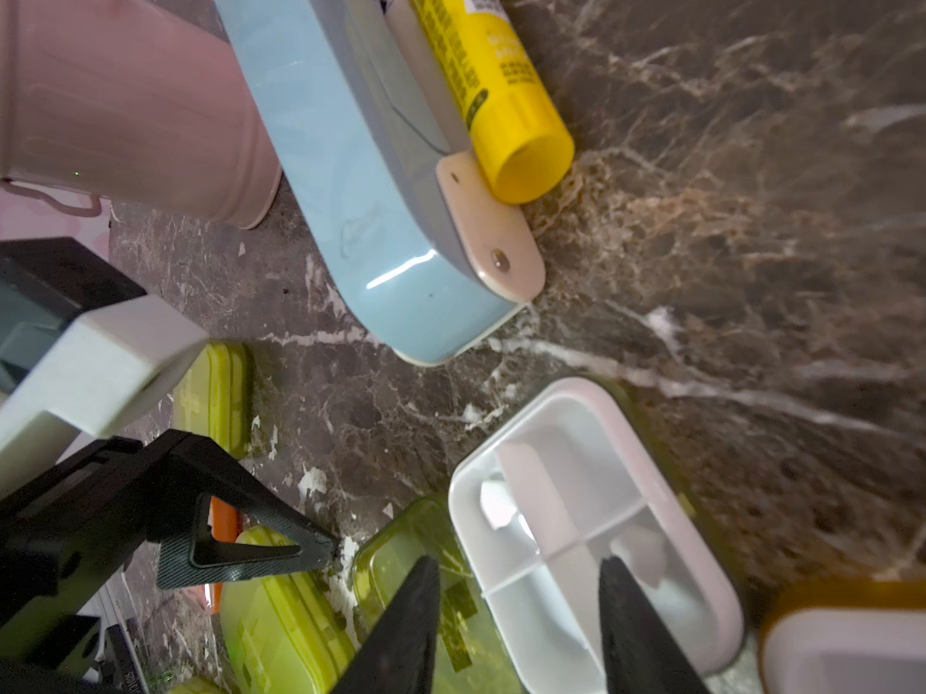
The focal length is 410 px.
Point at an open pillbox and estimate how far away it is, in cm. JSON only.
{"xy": [592, 517], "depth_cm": 10.9}
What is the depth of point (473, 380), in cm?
14.4
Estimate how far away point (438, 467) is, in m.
0.154
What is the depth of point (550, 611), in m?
0.109
